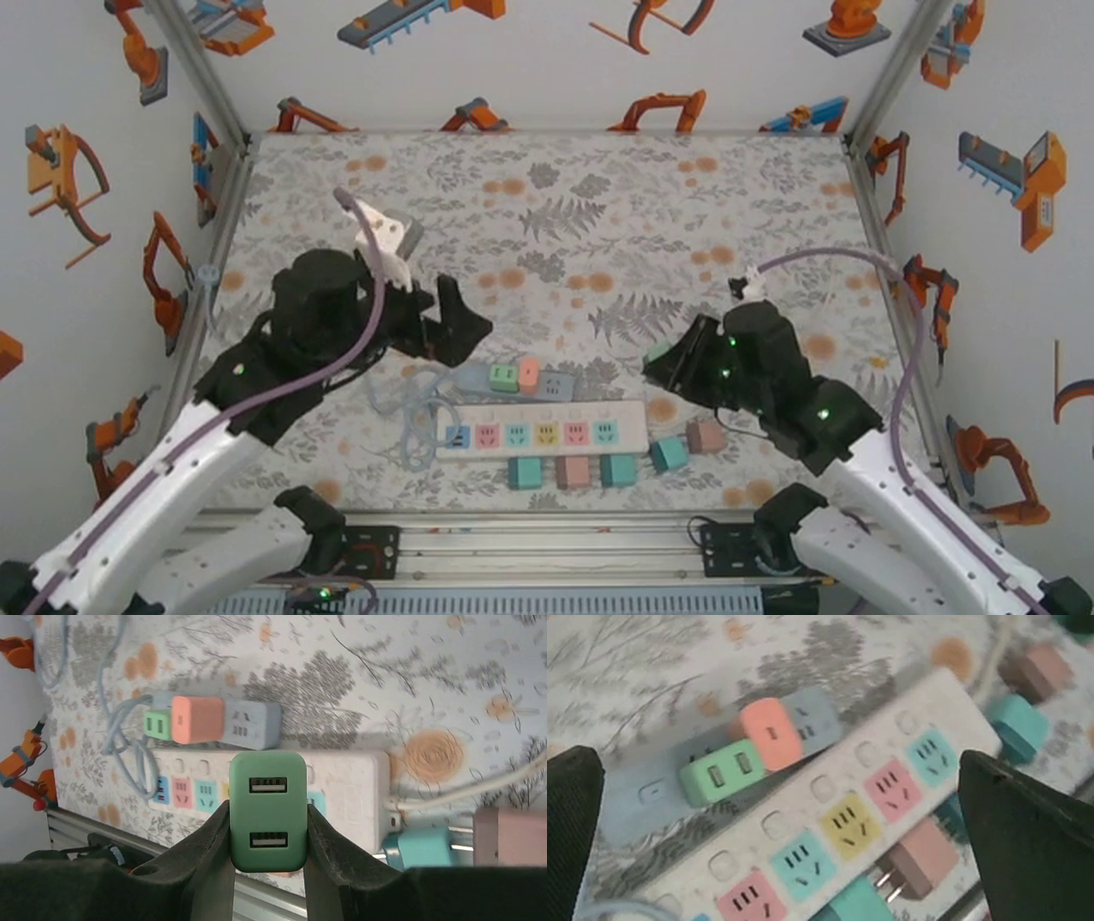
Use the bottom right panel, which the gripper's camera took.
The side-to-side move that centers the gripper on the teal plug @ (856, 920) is 5 centimeters to the right.
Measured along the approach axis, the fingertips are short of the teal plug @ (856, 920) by 4 centimeters.
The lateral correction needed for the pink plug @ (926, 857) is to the right.
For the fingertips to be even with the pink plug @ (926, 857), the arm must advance 9 centimeters.
